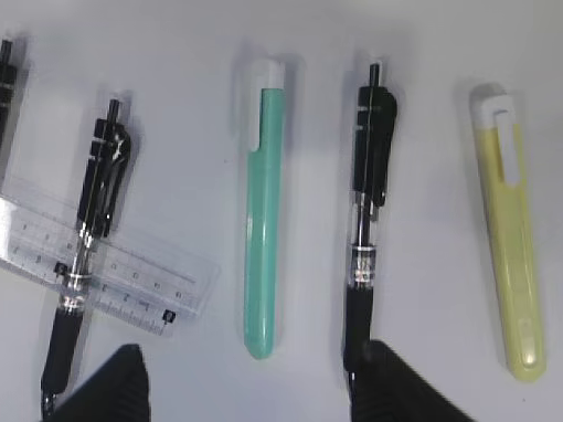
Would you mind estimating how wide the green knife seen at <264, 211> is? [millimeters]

15 millimeters, roughly.

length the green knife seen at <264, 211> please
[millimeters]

Best guess, 128 millimeters.

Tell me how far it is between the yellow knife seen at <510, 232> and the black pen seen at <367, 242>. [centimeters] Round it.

Roughly 6 centimeters.

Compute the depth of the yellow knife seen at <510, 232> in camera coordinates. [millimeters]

Maybe 229 millimeters.

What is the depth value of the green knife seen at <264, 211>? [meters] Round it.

That's 0.23 meters.

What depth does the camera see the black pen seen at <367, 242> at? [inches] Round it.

I'd estimate 9 inches.

